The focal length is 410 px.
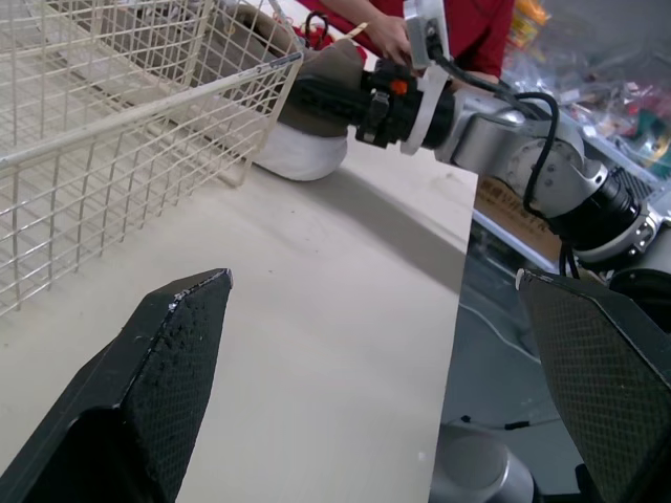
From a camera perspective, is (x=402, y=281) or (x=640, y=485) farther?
(x=402, y=281)

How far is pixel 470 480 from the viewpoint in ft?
1.165

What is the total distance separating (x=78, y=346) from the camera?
0.577 ft

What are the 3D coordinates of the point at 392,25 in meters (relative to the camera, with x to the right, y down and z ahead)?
(0.106, -0.425, 0.782)

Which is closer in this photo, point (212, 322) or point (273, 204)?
point (212, 322)

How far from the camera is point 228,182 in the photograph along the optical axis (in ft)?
0.952

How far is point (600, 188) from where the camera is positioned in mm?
311

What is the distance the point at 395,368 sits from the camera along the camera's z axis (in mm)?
250

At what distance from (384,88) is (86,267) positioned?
0.220m

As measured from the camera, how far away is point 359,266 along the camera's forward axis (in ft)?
0.980

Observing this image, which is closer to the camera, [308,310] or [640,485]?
[640,485]

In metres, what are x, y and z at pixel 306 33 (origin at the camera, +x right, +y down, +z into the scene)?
(-0.031, -0.223, 0.425)

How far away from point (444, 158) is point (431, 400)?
187 millimetres

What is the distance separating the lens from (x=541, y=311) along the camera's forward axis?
0.089m

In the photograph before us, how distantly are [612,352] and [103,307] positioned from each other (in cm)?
19.8

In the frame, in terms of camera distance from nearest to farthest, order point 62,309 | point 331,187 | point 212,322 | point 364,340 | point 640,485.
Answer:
point 640,485 < point 212,322 < point 62,309 < point 364,340 < point 331,187

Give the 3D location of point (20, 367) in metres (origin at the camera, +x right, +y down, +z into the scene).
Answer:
(-0.125, 0.047, 0.161)

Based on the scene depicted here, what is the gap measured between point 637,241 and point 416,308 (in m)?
0.187

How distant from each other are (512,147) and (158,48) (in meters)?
0.258

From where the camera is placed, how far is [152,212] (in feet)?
0.790

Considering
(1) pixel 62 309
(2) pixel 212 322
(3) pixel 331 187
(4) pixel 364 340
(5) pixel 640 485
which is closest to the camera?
(5) pixel 640 485

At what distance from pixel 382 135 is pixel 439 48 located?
70 mm

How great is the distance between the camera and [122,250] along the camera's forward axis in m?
0.215
